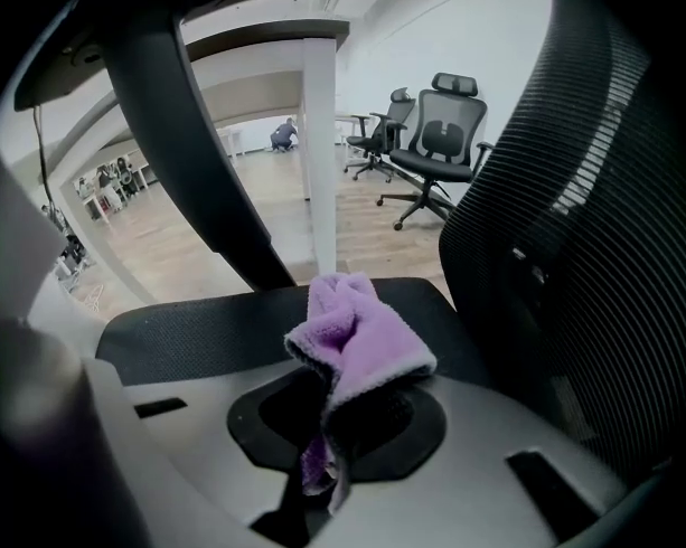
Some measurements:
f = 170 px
- does the camera sit more than 7.6 centimeters from the seat near (x=199, y=329)
- Yes.
- Find the depth of the purple cloth near (x=363, y=329).
- ~9.5 centimeters.
- Could you estimate how far point (x=382, y=205) is from the camera?
- ~133.2 centimeters.
